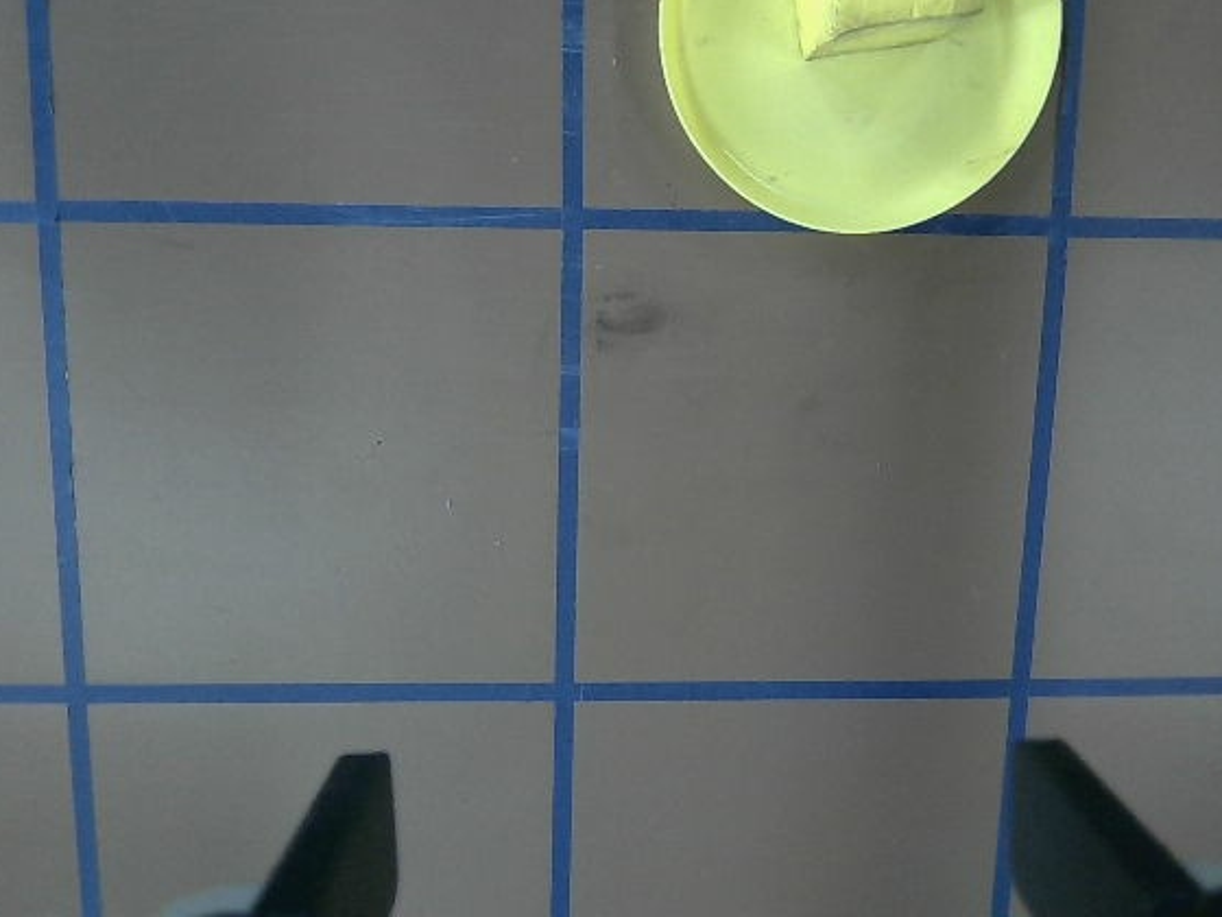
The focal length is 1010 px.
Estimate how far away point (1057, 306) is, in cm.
50.3
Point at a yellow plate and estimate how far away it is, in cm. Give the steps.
Pixel: (878, 140)
Edge pixels: (662, 51), (1057, 51)
Apparent span = 1057 - 662 = 395 px
True span ≈ 18.3 cm
Distance = focal length × true span / apparent span = 1010 × 18.3 / 395 = 46.8 cm
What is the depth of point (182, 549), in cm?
50.0
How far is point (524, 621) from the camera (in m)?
0.515
